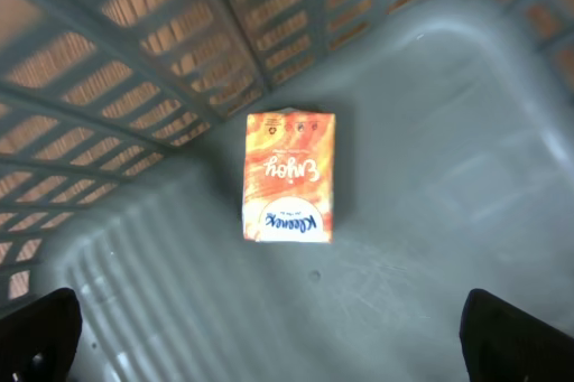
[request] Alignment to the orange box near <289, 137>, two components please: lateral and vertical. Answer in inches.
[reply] 0.6 in to the right and 0.1 in up.
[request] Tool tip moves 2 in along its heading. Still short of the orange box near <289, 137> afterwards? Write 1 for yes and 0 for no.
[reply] 1
